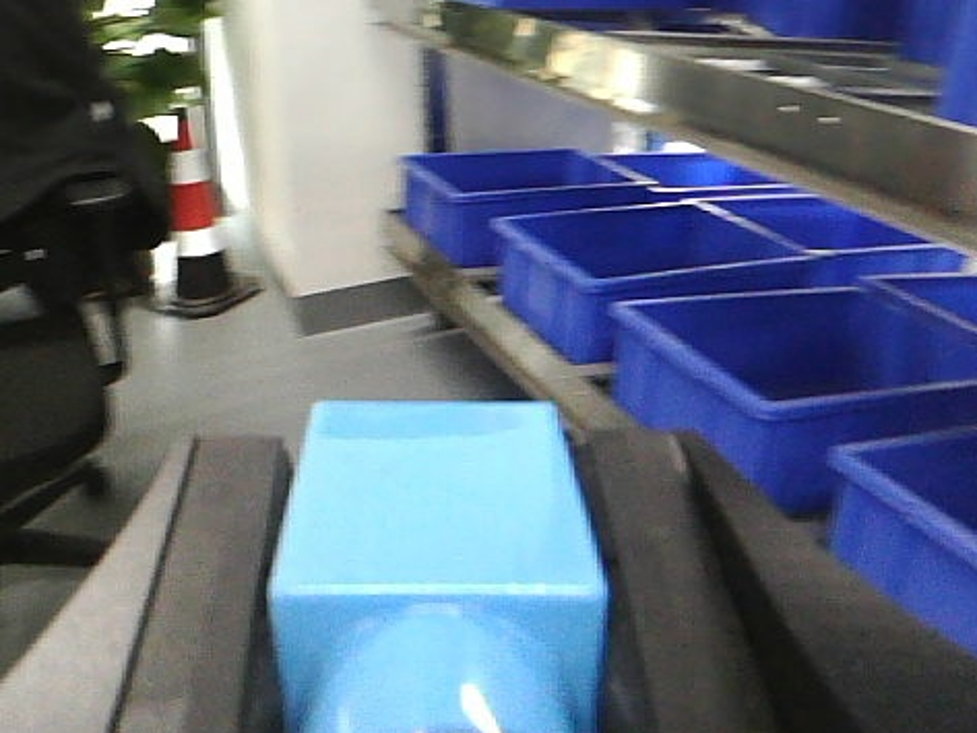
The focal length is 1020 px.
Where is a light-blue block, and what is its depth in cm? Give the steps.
Pixel: (434, 562)
Opposite edges: (271, 580), (608, 580)
Size in the image = 608 − 271 = 337 px
True size ≈ 2.8 cm
Distance from the camera = focal length × true size / size in the image = 1020 × 2.8 / 337 = 8.5 cm
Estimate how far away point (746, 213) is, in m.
2.06
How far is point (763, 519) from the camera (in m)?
0.09
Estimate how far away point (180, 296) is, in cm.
270.3
